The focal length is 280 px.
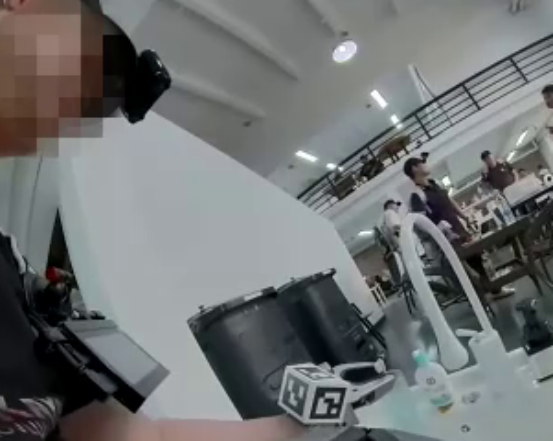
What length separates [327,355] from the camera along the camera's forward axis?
178.3 centimetres

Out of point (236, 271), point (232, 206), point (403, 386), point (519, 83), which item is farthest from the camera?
point (519, 83)

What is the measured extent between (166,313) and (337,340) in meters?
1.27

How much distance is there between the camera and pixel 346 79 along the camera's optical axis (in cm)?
568.5

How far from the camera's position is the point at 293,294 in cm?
200.6

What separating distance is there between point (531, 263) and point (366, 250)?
4.59 metres

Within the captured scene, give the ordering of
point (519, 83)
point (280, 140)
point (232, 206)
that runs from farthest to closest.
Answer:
point (280, 140) → point (519, 83) → point (232, 206)

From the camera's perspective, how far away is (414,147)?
5.22 m

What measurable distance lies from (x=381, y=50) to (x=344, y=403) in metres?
6.41

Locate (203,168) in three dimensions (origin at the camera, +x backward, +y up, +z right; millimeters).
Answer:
(-2903, 518, -726)

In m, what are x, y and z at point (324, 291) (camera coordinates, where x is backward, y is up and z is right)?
(-2.093, -0.542, 0.356)

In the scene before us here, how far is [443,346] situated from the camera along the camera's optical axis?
229mm

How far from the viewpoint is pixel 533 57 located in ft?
12.30

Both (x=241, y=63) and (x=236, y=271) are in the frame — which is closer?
(x=236, y=271)

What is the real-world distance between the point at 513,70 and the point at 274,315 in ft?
20.33

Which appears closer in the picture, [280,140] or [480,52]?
[480,52]

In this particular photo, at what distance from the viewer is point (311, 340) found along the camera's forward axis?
73.88 inches

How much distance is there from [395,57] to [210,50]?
3529 mm

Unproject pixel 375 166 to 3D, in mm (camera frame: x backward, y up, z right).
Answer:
(-5826, 1235, 2066)

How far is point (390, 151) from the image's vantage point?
18.654 feet

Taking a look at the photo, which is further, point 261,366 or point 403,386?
point 261,366

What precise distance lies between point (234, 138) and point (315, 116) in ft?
6.06

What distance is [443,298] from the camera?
5.415ft
